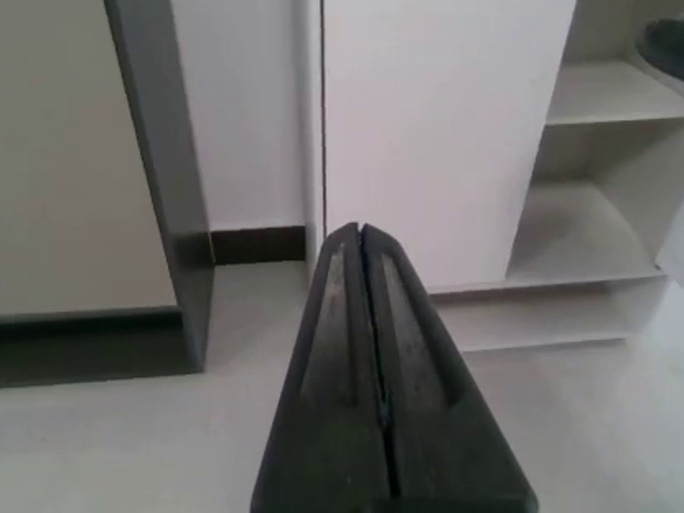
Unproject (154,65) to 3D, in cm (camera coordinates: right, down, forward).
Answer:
(-20.0, -20.3, 56.7)

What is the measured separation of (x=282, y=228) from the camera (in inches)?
36.11

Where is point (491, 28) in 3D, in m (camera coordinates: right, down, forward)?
(0.140, -0.213, 0.515)

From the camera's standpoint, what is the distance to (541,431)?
700 millimetres

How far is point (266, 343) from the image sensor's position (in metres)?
0.797

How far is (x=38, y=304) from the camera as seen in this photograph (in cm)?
63.1

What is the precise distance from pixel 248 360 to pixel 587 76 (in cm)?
61.3

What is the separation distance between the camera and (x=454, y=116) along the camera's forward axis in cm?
56.2

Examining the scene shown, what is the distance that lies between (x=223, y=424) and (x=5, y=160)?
1.307ft

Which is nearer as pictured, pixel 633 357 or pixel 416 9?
pixel 416 9

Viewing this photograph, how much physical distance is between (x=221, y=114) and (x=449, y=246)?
38.2 centimetres

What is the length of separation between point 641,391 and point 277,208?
599 mm

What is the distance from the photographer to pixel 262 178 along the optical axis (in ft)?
2.810

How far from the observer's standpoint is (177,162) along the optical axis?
0.668 metres

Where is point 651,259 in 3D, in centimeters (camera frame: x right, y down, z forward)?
(41.7, 0.5, 74.5)

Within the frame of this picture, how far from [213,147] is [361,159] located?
0.326 m

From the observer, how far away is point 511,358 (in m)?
0.794

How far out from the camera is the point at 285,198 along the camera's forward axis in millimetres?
884

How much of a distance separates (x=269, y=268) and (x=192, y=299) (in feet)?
0.812

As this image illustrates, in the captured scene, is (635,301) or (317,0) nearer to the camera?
(317,0)

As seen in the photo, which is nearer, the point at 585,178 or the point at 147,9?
the point at 147,9
